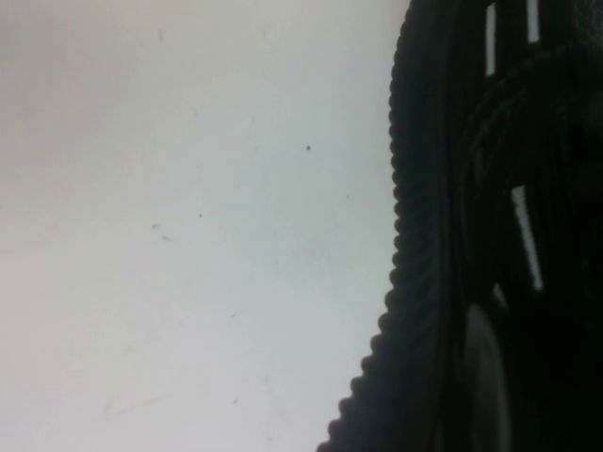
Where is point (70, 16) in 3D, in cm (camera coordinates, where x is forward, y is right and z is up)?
(40.2, -15.7, 15.2)

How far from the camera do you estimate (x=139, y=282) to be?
1.251 ft

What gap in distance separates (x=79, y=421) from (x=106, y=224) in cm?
12.6

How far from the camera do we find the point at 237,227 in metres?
0.412

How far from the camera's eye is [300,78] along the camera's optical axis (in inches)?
17.78

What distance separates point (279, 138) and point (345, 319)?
147mm

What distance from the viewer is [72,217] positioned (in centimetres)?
37.5

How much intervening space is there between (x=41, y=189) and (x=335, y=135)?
21.9 centimetres

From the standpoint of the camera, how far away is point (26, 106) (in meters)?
0.378

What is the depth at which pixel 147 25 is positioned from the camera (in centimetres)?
42.1

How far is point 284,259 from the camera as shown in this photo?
0.420m

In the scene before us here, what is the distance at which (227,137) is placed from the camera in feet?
1.389

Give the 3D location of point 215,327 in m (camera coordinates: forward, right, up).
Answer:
(0.392, -0.054, -0.066)

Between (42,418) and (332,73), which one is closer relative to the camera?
(42,418)

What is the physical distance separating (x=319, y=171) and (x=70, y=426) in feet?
0.811

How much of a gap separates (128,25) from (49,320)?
21.6cm

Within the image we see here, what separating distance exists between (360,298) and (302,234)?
0.066 meters

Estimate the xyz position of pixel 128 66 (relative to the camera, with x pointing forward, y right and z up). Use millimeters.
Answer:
(410, -118, 119)

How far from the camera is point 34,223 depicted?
0.367 metres
